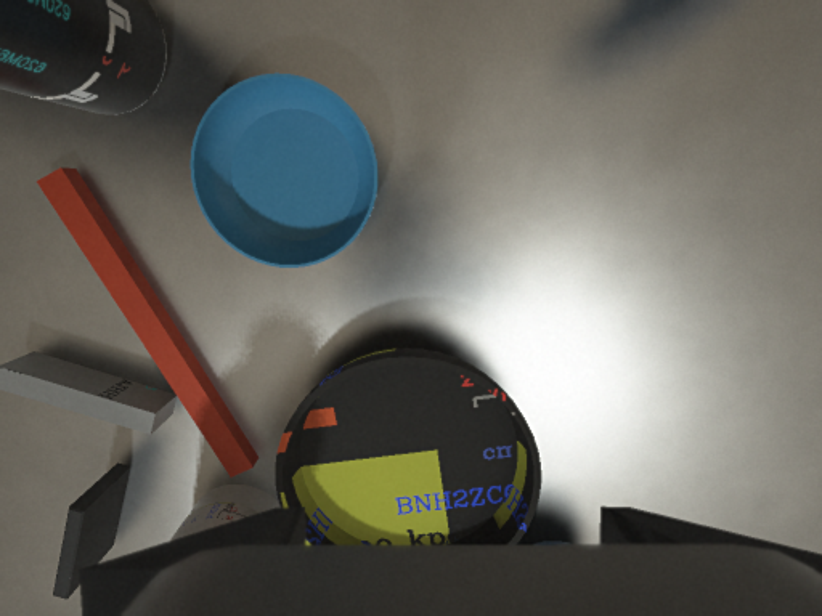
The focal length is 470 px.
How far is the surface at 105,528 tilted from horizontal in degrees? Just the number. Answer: 90
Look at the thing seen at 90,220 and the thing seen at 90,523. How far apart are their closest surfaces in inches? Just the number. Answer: 1.9
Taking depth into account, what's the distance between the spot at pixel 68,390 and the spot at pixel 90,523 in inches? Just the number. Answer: 2.5
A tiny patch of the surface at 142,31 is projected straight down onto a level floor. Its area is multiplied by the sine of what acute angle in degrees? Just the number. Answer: 0
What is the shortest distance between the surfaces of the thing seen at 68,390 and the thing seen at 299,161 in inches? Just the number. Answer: 3.4
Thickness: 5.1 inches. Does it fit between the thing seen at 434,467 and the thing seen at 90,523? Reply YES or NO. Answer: NO
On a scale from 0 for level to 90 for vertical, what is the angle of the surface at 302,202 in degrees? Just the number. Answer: 0
